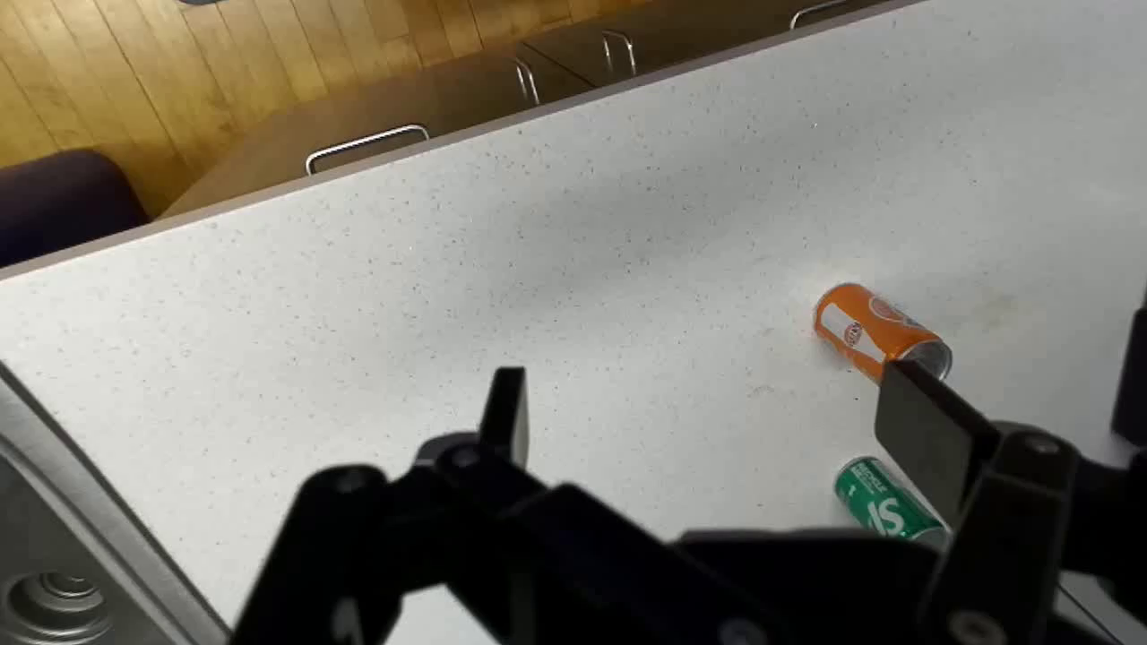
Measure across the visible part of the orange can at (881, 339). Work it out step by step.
Actual span ~ 5.5 cm
Edge pixels: (860, 370), (901, 311)
Span in pixels = sqrt((901 - 860)**2 + (370 - 311)**2) = 72 px
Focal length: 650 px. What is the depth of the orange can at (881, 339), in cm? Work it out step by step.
Distance from the camera = focal length * actual span / span in pixels = 650 * 5.5 / 72 = 49.7 cm
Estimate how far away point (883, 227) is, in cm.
54.9
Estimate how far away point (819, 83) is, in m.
0.479
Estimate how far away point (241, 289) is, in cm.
45.4
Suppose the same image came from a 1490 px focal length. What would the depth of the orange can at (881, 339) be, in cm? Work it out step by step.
Distance from the camera = focal length * actual span / span in pixels = 1490 * 5.5 / 72 = 113.8 cm
